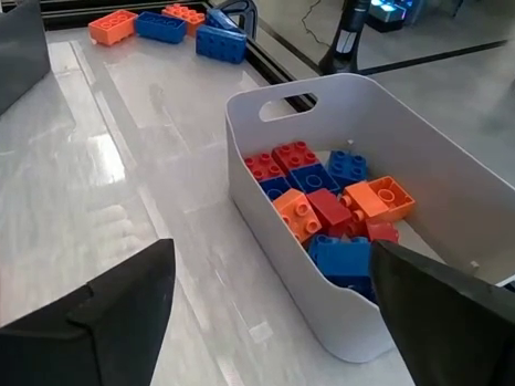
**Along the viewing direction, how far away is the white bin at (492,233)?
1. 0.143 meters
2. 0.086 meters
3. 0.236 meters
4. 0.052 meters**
3. 0.236 meters

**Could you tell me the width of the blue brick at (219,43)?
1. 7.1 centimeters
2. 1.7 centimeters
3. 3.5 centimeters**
3. 3.5 centimeters

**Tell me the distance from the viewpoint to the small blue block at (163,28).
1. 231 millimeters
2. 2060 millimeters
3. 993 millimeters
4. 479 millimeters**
4. 479 millimeters

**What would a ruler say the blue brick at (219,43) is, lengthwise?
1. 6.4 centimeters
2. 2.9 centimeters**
1. 6.4 centimeters

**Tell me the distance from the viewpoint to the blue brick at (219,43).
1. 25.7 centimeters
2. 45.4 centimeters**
2. 45.4 centimeters

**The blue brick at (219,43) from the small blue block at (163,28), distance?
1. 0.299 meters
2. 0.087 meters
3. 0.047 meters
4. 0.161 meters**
2. 0.087 meters

